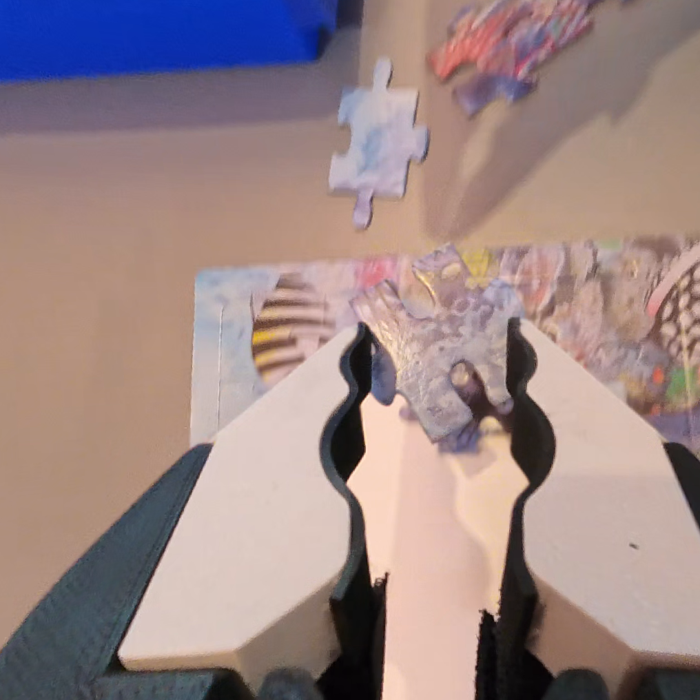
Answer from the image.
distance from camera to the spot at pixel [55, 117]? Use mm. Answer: 304 mm
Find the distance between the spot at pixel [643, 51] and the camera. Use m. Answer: 0.217 m
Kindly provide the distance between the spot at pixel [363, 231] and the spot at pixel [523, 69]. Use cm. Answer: 9.5 cm
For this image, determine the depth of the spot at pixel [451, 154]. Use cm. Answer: 23.5 cm
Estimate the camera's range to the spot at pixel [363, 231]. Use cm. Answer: 24.2 cm
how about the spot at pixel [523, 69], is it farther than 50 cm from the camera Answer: nope
